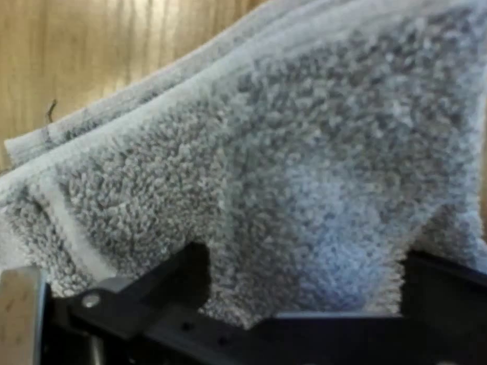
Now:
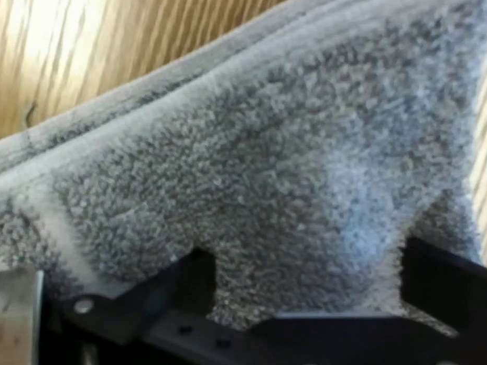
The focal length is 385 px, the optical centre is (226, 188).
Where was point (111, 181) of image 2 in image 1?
moved
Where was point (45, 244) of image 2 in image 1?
moved
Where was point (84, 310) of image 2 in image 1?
on the gripper
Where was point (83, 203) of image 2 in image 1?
moved
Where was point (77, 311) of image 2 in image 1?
on the gripper
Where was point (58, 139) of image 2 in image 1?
moved
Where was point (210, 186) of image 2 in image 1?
moved
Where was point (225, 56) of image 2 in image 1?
moved
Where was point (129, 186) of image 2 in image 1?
moved
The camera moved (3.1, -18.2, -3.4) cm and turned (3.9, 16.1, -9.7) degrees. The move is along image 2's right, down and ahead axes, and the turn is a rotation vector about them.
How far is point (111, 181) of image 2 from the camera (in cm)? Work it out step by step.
Same point in image 1: it moved, so can't triangulate
Depth by eye ≈ 12.1 cm
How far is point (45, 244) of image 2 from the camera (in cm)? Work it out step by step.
Same point in image 1: it moved, so can't triangulate
Depth by eye ≈ 12.2 cm
